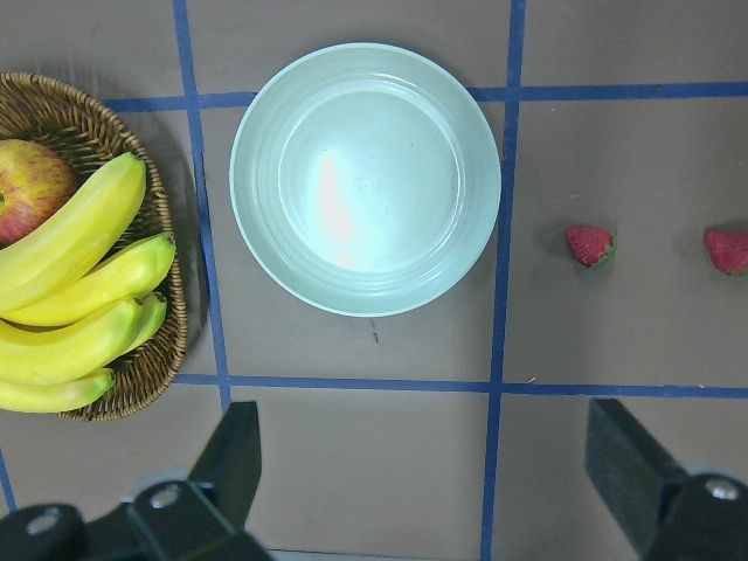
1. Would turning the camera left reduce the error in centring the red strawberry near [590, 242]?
No
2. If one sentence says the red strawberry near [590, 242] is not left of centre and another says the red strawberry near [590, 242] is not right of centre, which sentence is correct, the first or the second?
The first
